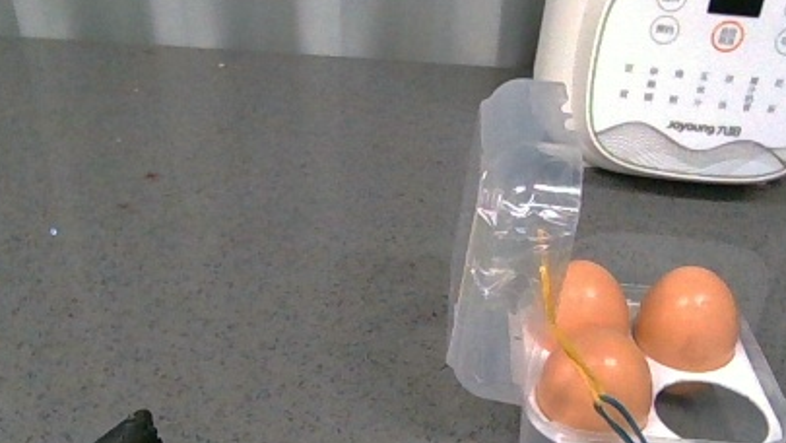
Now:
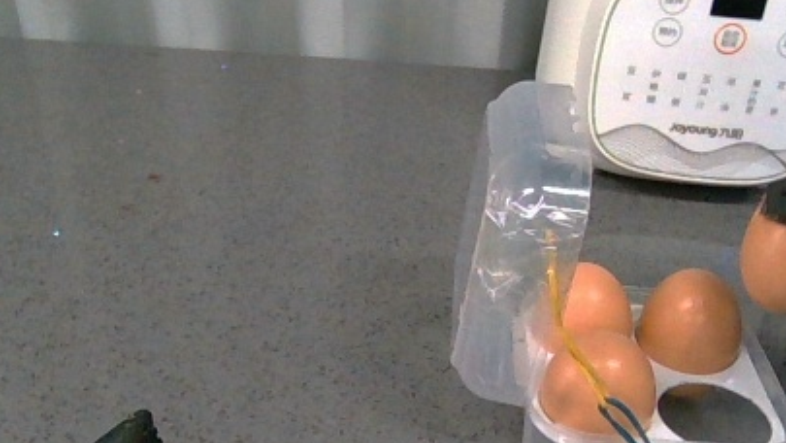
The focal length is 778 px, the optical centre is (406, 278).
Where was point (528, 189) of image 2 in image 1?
[520, 187]
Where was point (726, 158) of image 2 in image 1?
[724, 155]
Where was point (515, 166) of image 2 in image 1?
[506, 164]
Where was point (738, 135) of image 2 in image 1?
[736, 132]
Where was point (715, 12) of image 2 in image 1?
[712, 10]
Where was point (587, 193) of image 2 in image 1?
[578, 191]
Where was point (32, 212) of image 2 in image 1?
[29, 211]
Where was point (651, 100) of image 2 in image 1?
[648, 97]
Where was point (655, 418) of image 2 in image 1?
[651, 416]
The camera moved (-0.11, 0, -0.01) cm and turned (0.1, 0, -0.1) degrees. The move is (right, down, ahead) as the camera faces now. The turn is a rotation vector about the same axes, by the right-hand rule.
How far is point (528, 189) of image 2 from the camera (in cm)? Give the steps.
In image 1: (520, 187)
Lens distortion: small
Without the rotation = (520, 187) rotated by (-0.1, 0, 0.1) degrees = (520, 189)
Shift in x = 520 - 528 = -8 px, too small to triangulate
Estimated depth ~ 23.5 cm
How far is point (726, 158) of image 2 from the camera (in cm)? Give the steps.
In image 1: (724, 155)
Lens distortion: small
Without the rotation = (724, 155) rotated by (-0.1, 0, 0.1) degrees = (724, 157)
Shift in x = 724 - 726 = -2 px, too small to triangulate
Estimated depth ~ 50.5 cm
